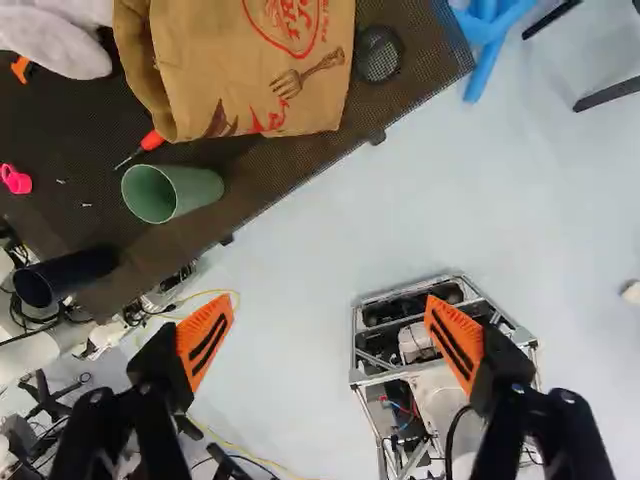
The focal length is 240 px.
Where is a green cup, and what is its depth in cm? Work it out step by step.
Location: (201, 189)
Endpoints: (121, 193), (221, 196)
Size in pixels = √((221 - 121)² + (196 - 193)²) = 100 px
Actual size ≈ 17.0 cm
Depth = focal length · actual size / size in pixels = 240 · 17.0 / 100 = 40.8 cm
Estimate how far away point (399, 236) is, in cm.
114.7
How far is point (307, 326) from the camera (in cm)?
134.9
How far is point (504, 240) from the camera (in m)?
1.10
